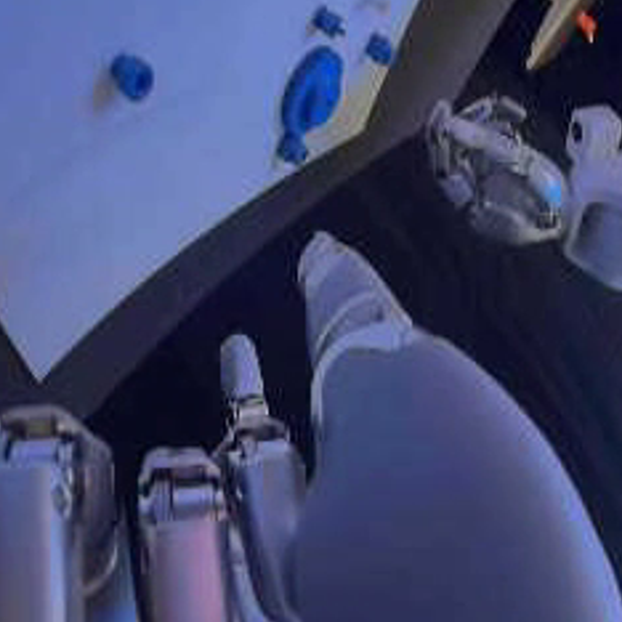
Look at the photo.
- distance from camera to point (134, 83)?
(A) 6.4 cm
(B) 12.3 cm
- (B)
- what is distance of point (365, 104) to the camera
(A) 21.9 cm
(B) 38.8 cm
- (B)
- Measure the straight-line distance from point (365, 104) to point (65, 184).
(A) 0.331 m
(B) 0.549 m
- (A)
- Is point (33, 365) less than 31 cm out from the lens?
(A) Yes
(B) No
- (A)
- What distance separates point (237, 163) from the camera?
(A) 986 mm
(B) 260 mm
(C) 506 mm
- (B)
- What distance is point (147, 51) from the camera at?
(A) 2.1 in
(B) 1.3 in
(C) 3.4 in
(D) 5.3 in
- (D)
